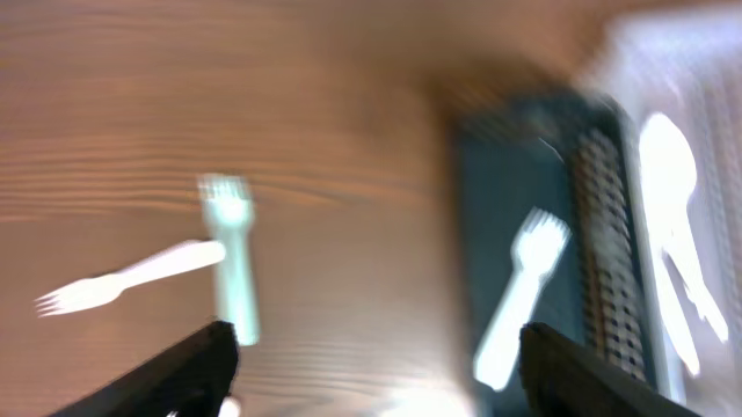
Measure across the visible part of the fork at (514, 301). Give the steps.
Physical span ≈ 16.6 cm
Endpoints: (481, 380), (552, 214)
Span in the image = √((552 − 481)² + (380 − 214)²) = 181 px
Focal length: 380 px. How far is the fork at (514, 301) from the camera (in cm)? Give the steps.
Distance from the camera = focal length × physical span / span in the image = 380 × 16.6 / 181 = 34.9 cm
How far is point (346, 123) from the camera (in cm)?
36.9
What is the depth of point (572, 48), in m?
0.365
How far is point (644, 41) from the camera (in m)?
0.362
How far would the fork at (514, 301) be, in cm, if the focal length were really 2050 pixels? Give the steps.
Distance from the camera = focal length × physical span / span in the image = 2050 × 16.6 / 181 = 188.0 cm
